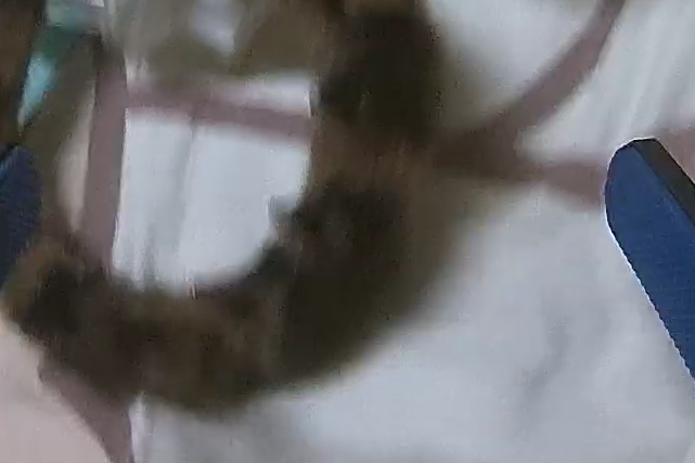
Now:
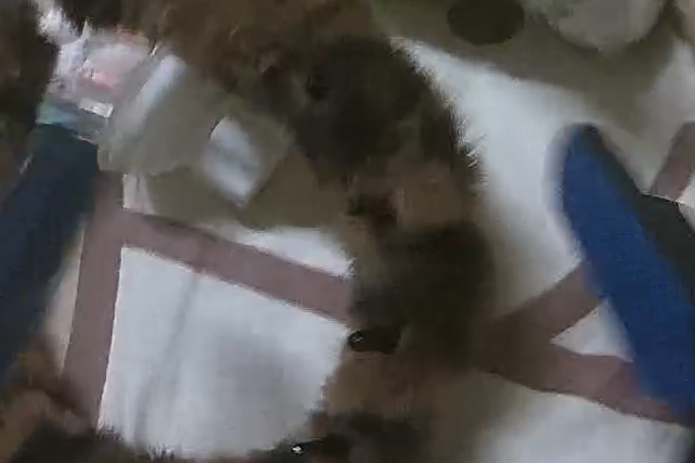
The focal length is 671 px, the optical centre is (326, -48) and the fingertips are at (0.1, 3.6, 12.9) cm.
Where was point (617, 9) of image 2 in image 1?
out of view
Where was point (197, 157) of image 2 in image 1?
[187, 17]
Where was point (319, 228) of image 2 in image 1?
[297, 67]
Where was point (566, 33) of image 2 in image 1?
out of view
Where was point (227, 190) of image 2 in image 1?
[214, 44]
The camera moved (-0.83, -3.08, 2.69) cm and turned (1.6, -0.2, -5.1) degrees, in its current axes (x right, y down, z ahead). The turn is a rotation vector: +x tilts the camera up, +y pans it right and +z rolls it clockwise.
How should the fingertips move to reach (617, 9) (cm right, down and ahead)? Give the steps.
Match in image 1: out of view, so can't triangulate
Depth ≈ 16.0 cm
Right of the camera ≈ 7.4 cm
Down from the camera ≈ 1.4 cm
Offset = (right, down, depth) - fingertips = (7.4, 1.4, 16.0) - (0.1, 3.6, 12.9) = (7.3, -2.2, 3.1) cm
Between the fingers? no
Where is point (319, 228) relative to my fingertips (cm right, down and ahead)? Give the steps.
Match in image 1: (297, 67)
Lens distortion: too large to triangulate
Depth ≈ 15.8 cm
Right of the camera ≈ -0.2 cm
Down from the camera ≈ 6.9 cm
Offset = (right, down, depth) - fingertips = (-0.2, 6.9, 15.8) - (0.1, 3.6, 12.9) = (-0.3, 3.3, 2.9) cm
Between the fingers? no
